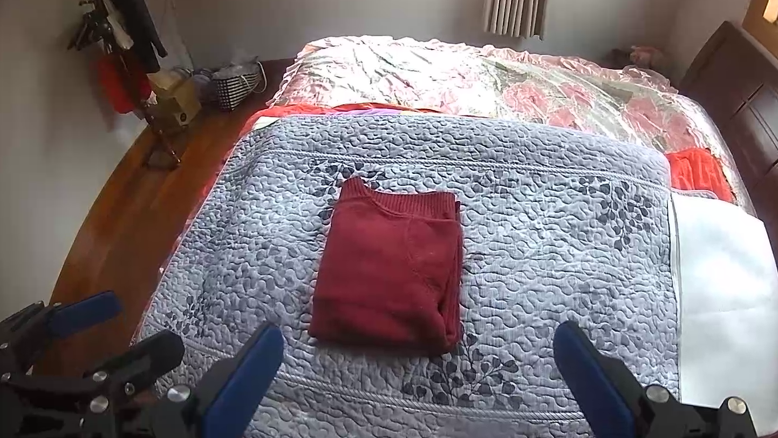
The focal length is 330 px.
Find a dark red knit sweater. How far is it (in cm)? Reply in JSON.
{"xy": [391, 272], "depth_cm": 51.5}
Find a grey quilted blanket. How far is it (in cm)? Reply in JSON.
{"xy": [551, 269], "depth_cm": 55.1}
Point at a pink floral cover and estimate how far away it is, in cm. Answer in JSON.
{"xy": [497, 79], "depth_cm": 125.6}
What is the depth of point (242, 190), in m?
0.693
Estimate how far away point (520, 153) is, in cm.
67.5
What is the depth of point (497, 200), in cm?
63.0
